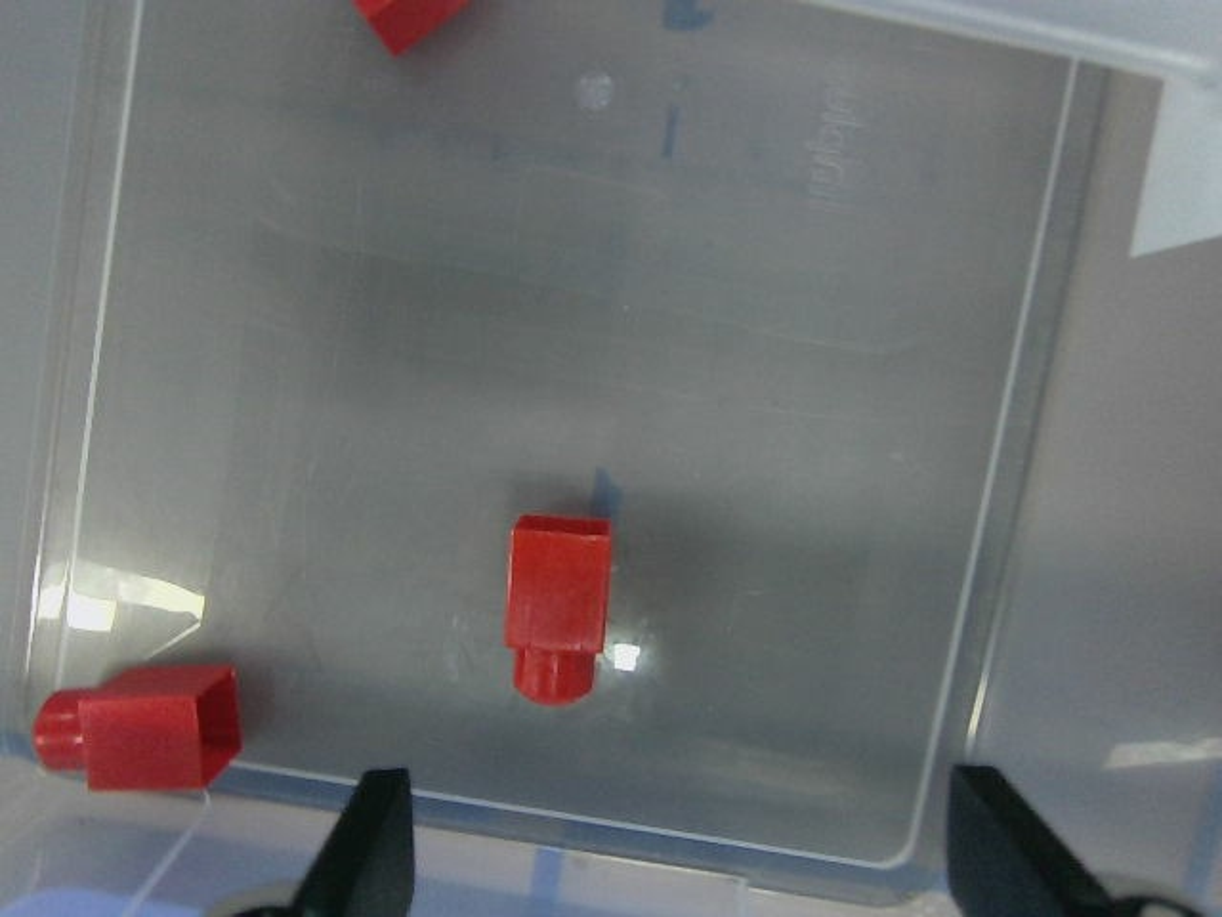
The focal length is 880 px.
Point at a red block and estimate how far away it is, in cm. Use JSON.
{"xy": [159, 726], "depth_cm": 27.3}
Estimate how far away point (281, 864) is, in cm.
30.0
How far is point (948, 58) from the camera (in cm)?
29.2
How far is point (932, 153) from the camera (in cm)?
29.5
